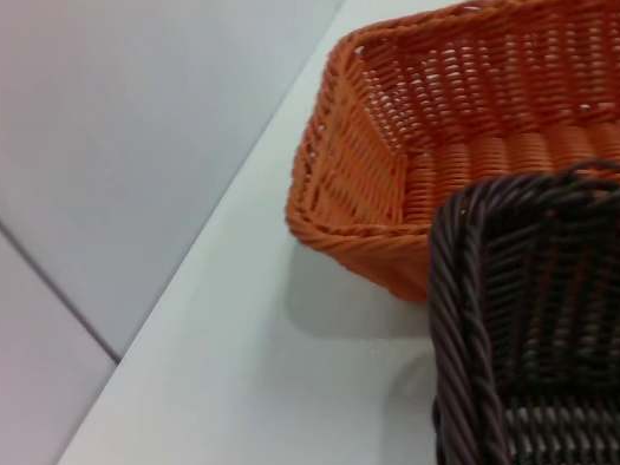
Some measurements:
### Say the depth of the orange basket located at 443,119.
Looks like 20.0 in.

### How much distance separates the camera from the pale wall panel located at 113,119?
Depth: 17.9 in.

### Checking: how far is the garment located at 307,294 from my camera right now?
The camera can't see the garment from here.

